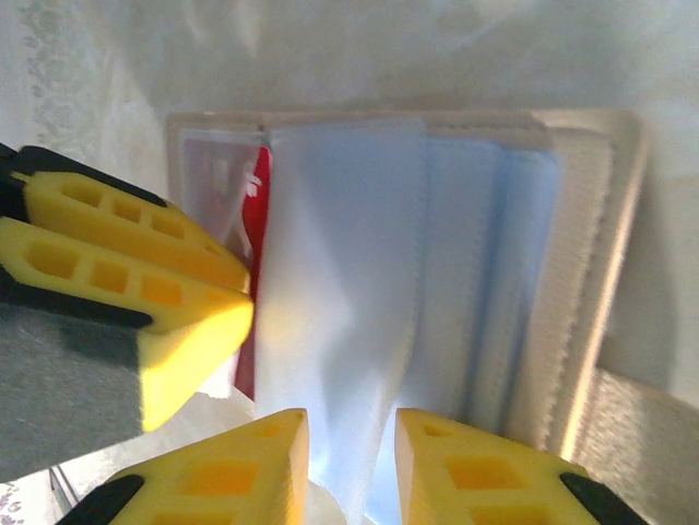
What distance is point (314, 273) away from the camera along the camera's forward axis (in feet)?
0.443

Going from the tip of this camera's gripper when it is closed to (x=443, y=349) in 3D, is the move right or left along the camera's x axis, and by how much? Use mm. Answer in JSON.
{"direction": "right", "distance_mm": 22}

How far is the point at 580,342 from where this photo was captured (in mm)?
73

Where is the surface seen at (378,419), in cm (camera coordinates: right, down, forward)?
(0.8, 4.3, 12.0)

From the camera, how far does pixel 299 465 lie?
8.1 cm

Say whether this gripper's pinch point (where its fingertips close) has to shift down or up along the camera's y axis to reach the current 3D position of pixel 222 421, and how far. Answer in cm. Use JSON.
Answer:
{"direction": "down", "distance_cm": 3.0}

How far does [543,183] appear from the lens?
77mm

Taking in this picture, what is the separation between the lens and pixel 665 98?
63 mm

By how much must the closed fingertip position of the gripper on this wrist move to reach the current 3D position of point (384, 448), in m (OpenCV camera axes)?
(0.009, 0.015, 0.027)

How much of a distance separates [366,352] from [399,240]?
3.4cm

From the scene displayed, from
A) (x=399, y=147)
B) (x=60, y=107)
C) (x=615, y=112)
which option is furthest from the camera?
(x=60, y=107)

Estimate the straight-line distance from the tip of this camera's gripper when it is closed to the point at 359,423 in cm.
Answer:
3.3

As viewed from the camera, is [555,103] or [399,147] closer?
[555,103]

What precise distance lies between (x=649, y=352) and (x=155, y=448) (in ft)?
0.853

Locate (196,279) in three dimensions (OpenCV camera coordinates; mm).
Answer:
(-41, 3, 115)

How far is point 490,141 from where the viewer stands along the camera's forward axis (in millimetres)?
86

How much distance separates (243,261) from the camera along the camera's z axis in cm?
14.1

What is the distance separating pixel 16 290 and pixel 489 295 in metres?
0.096

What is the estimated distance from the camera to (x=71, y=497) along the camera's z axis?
1.577 ft

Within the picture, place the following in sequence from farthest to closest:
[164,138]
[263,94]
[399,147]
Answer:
1. [164,138]
2. [263,94]
3. [399,147]

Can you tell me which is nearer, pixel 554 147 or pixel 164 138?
pixel 554 147

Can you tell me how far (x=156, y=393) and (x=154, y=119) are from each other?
5.68 inches

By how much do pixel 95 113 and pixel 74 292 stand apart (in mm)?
222

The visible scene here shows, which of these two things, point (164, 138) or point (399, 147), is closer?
point (399, 147)

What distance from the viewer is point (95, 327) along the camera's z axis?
87 millimetres

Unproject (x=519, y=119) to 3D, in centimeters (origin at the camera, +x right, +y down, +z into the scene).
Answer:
(3.1, -2.7, 7.9)

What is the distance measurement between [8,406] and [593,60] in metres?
0.130
